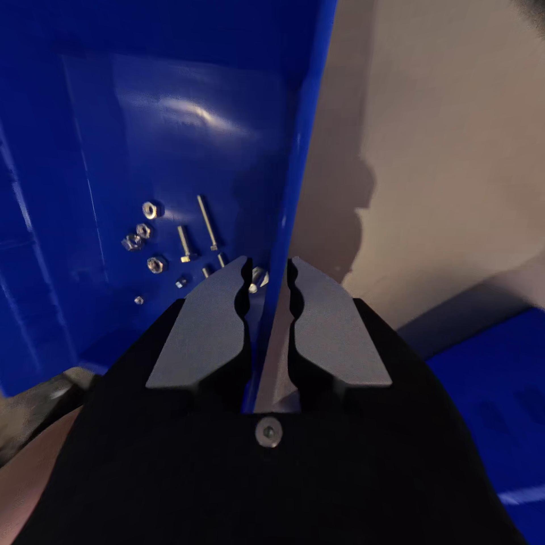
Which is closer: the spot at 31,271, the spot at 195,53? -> the spot at 195,53
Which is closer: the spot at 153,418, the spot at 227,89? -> the spot at 153,418
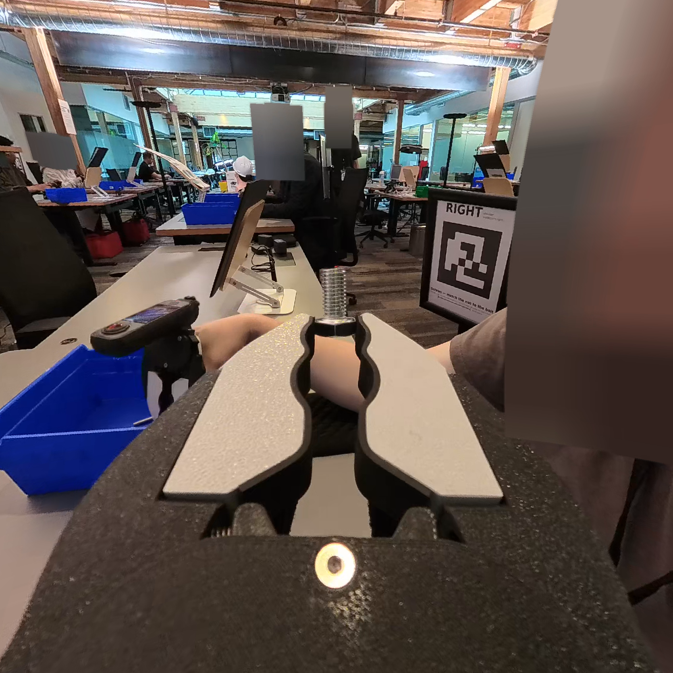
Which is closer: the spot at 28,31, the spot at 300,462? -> the spot at 300,462
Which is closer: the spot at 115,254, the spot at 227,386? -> the spot at 227,386
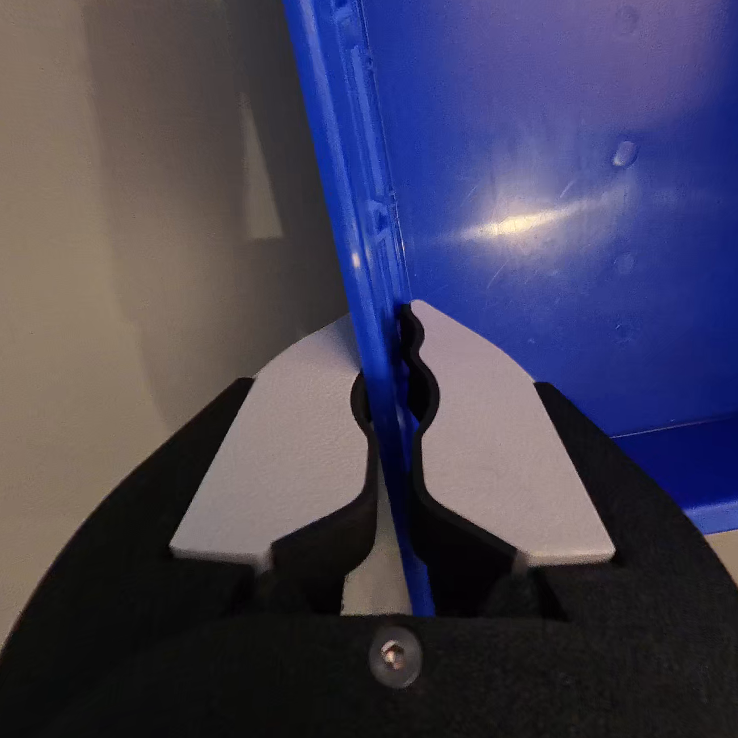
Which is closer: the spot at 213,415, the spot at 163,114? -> the spot at 213,415
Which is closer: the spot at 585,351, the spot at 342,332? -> the spot at 342,332
